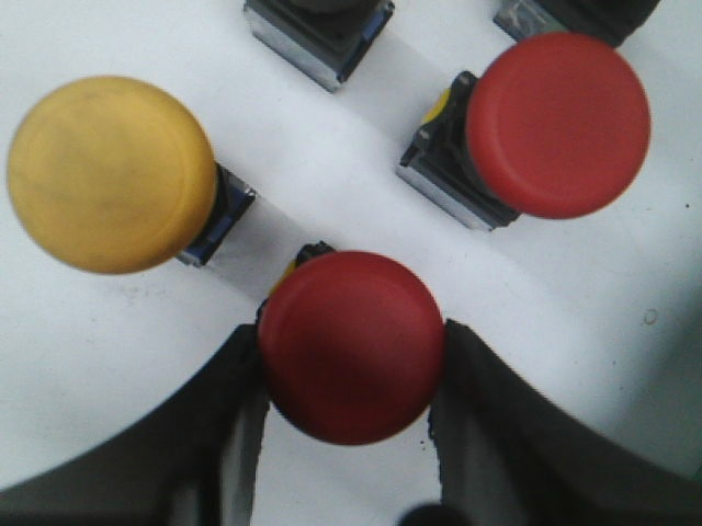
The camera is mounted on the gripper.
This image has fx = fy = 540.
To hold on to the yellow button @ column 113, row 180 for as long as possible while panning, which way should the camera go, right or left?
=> left
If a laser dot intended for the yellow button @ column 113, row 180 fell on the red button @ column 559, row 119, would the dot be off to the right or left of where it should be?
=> right
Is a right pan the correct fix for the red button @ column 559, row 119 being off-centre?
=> yes
